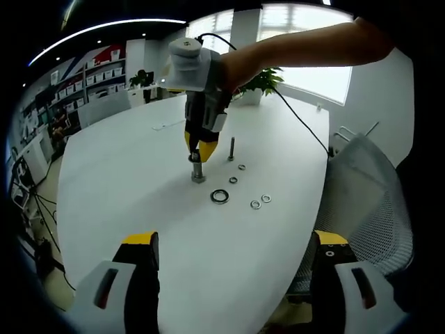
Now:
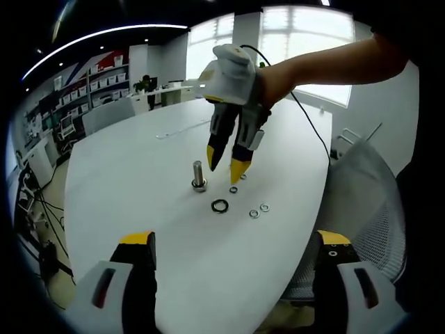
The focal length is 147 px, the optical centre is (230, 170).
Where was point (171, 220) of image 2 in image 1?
[168, 211]
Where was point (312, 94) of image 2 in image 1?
[308, 92]
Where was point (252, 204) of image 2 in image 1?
[252, 194]
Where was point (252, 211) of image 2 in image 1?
[253, 202]
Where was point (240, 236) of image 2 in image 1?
[242, 228]
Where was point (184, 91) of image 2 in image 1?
hidden
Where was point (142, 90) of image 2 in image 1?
[138, 85]
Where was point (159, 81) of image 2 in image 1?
[155, 76]
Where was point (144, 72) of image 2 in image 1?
[140, 66]
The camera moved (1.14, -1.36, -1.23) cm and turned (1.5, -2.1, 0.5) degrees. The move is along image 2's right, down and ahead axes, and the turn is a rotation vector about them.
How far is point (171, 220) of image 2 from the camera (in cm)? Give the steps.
Match in image 1: (168, 211)
Lens distortion: too large to triangulate
Estimated depth ≈ 24.5 cm
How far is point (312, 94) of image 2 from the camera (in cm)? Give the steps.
Match in image 1: (308, 92)
Lens distortion: too large to triangulate
Estimated depth ≈ 208.1 cm
